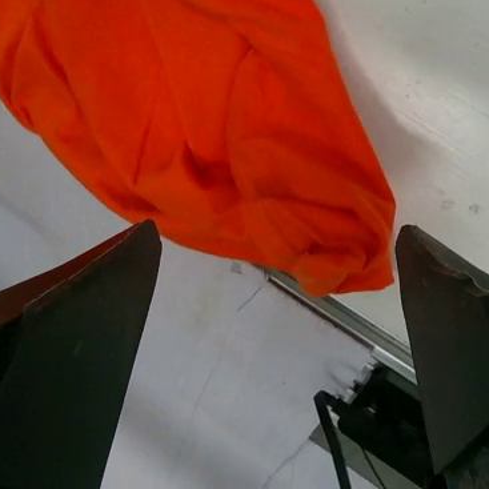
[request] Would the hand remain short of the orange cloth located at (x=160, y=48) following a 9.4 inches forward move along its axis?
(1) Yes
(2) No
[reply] (2) No
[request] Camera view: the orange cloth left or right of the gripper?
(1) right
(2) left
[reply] (2) left
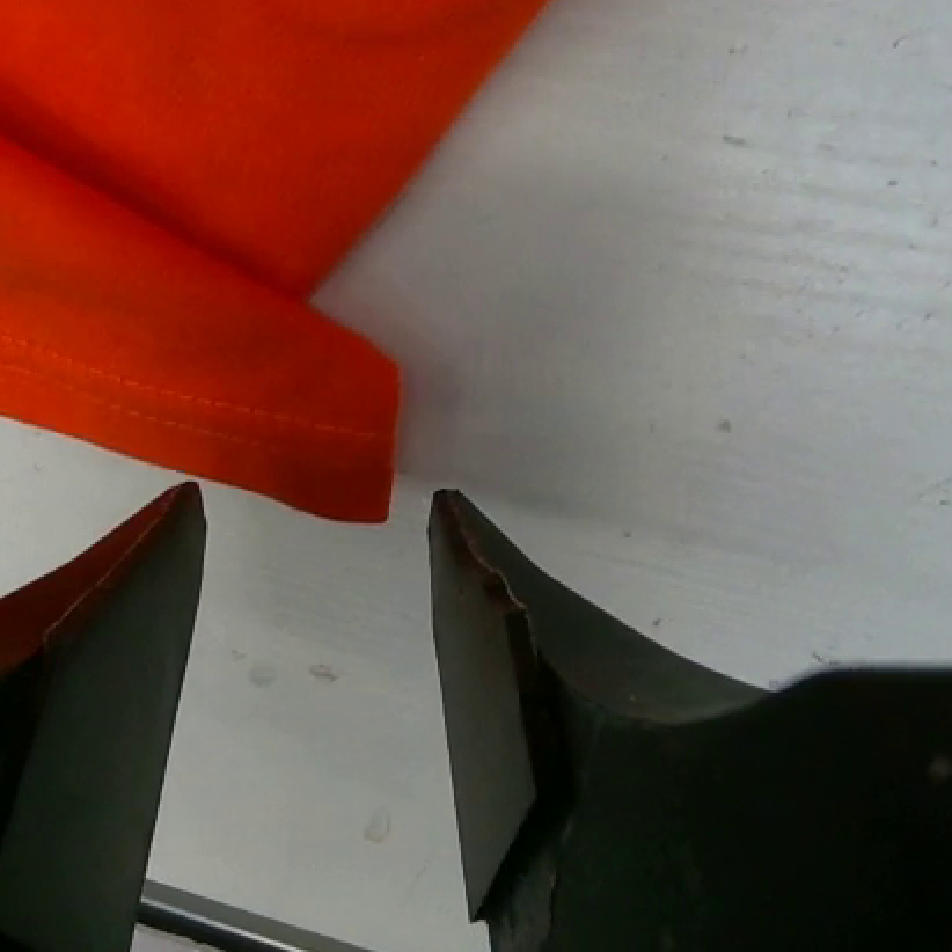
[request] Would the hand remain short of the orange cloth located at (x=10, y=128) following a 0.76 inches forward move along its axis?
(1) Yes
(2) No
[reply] (1) Yes
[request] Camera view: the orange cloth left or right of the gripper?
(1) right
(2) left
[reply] (2) left
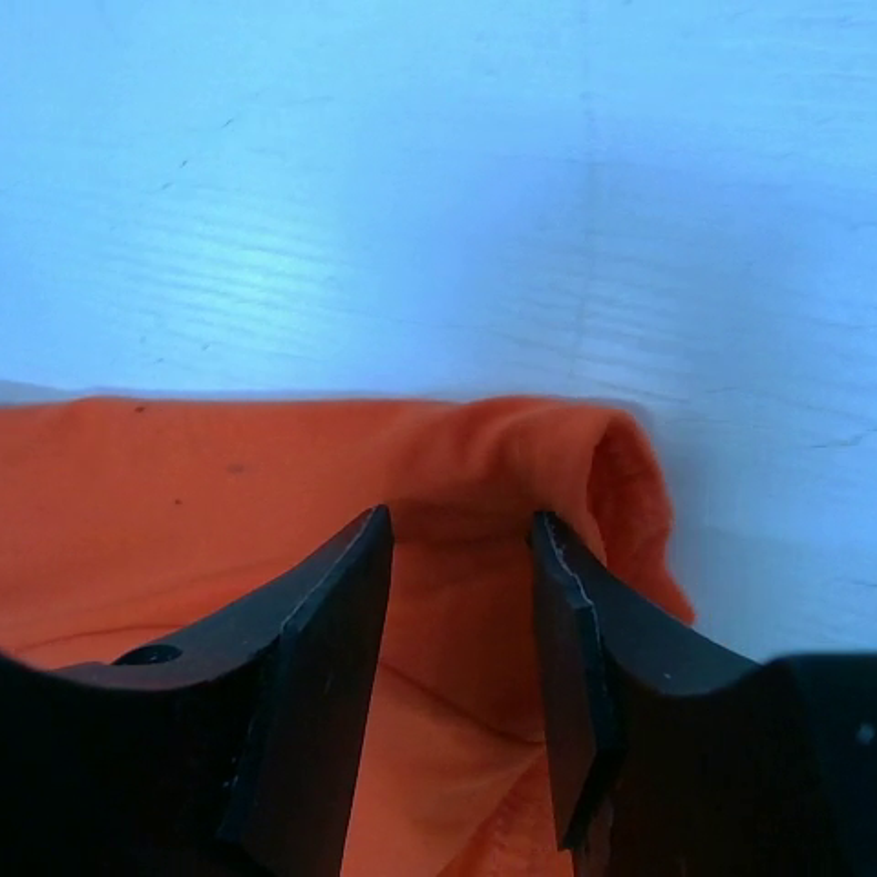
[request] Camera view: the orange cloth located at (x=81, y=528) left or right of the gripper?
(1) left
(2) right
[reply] (1) left
